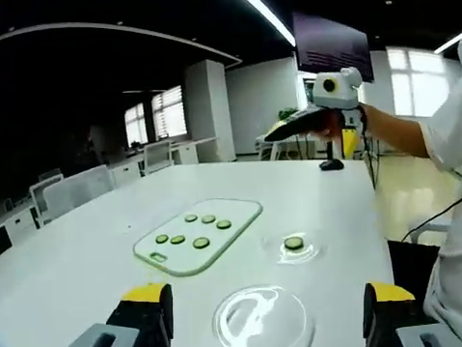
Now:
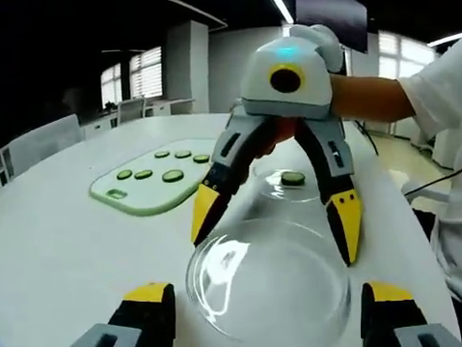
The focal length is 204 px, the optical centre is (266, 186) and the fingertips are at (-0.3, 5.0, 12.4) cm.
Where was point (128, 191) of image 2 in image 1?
[167, 255]
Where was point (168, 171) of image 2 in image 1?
[198, 238]
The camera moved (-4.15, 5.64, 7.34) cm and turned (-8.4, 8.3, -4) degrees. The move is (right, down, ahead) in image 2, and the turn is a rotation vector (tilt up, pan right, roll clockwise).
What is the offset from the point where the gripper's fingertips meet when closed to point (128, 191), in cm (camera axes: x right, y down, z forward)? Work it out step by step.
Same point in image 1: (167, 255)
Lens distortion: too large to triangulate
Depth ≈ 23.2 cm
Right of the camera ≈ -18.8 cm
Down from the camera ≈ 0.8 cm
Offset = (right, down, depth) − fingertips = (-18.8, 0.8, 23.2) − (-0.3, 5.0, 12.4) = (-18.5, -4.2, 10.8) cm
Would the fingertips close on that exact spot? no
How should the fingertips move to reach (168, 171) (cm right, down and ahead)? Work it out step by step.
Same point in image 1: (198, 238)
Lens distortion: too large to triangulate
Depth ≈ 27.8 cm
Right of the camera ≈ -14.6 cm
Down from the camera ≈ -2.2 cm
Offset = (right, down, depth) − fingertips = (-14.6, -2.2, 27.8) − (-0.3, 5.0, 12.4) = (-14.3, -7.2, 15.4) cm
Would the fingertips close on that exact spot? no
